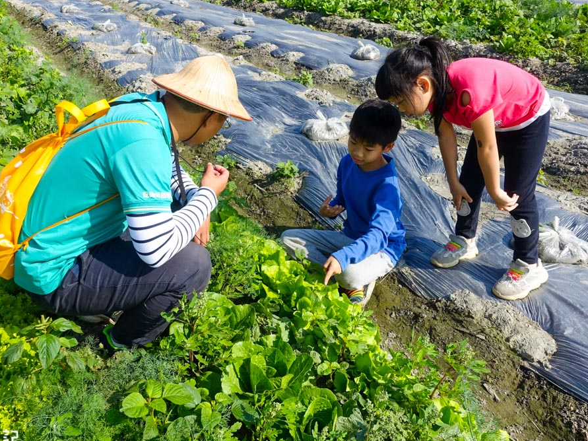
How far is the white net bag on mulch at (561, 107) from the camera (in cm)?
474.2
